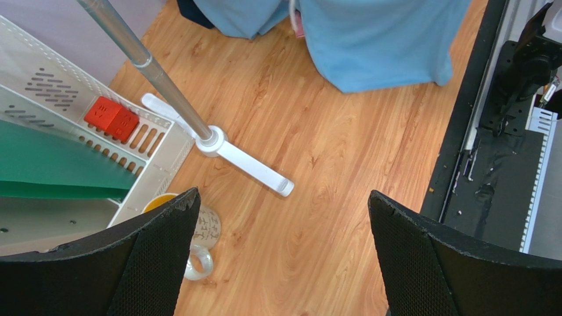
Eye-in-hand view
With respect to the gripper, is the yellow mug at column 204, row 227 located on the left or on the right?
(A) right (B) left
B
How far in front of the end effector tip, along its axis, is the yellow mug at column 204, row 227?
(A) 354 mm (B) 117 mm (C) 204 mm
B
